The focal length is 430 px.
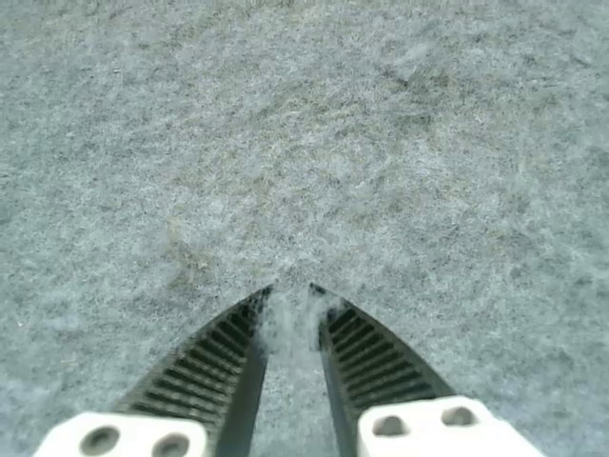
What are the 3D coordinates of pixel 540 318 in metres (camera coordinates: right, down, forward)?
(0.086, 0.033, 0.158)

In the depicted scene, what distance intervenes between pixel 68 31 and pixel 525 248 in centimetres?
23.9

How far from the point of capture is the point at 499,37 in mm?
201

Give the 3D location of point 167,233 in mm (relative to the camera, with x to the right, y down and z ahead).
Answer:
(-57, 3, 178)

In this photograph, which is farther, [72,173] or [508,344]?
[72,173]

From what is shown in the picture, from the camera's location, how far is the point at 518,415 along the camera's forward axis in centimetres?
14.8

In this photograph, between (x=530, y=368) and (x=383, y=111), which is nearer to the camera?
(x=530, y=368)

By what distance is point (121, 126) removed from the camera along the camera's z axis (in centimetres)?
19.8

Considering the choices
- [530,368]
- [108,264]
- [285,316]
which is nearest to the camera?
[285,316]

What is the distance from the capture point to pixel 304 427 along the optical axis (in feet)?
0.492

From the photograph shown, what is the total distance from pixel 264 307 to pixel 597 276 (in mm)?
128

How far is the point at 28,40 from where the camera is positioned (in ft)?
0.720

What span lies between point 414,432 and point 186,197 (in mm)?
139

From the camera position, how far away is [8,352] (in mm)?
165

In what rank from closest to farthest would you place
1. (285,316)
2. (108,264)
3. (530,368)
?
(285,316), (530,368), (108,264)

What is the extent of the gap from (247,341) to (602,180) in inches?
6.20

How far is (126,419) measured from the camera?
76 mm

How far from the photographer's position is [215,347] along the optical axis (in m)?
0.105

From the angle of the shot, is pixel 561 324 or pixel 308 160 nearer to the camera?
pixel 561 324

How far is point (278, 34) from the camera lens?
0.210 m

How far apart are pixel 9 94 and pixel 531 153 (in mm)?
242

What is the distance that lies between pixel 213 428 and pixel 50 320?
0.397 feet

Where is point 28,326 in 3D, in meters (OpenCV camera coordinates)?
(-0.108, 0.039, 0.168)
